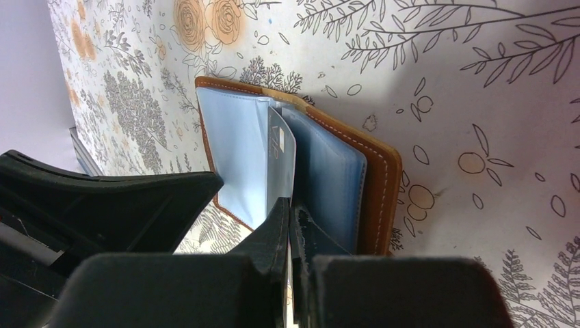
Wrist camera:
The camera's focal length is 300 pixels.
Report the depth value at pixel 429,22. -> about 9.9 centimetres
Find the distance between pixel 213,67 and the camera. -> about 19.1 centimetres
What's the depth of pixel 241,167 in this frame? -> about 18.4 centimetres
